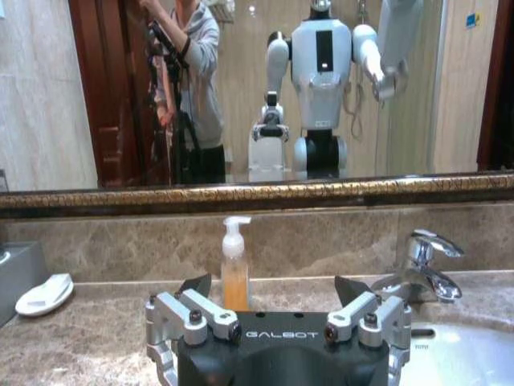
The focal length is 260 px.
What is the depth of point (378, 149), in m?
2.108
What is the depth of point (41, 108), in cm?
77.8
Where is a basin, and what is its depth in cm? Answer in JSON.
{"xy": [455, 355], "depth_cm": 34.1}
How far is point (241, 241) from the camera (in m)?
0.406
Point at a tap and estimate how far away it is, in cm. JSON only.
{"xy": [416, 281], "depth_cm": 39.3}
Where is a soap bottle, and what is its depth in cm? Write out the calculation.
Position in the image: (234, 264)
Opposite edges: (222, 263), (247, 263)
Size in pixels = 247 - 222 = 25 px
Physical size ~ 4.0 cm
Distance = focal length * physical size / size in pixels = 260 * 4.0 / 25 = 41.6 cm
